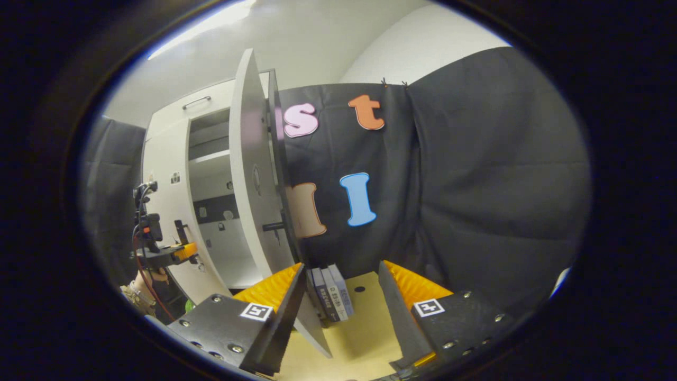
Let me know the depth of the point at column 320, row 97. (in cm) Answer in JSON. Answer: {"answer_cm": 67.0}
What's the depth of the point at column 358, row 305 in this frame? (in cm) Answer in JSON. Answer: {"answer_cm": 46.6}
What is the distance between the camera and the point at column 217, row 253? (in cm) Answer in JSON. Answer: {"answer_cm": 48.4}
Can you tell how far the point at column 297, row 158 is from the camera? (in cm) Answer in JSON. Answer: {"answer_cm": 64.2}
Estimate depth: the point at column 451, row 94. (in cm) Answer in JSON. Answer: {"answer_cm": 49.0}
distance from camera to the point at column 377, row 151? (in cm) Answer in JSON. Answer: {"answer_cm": 69.9}
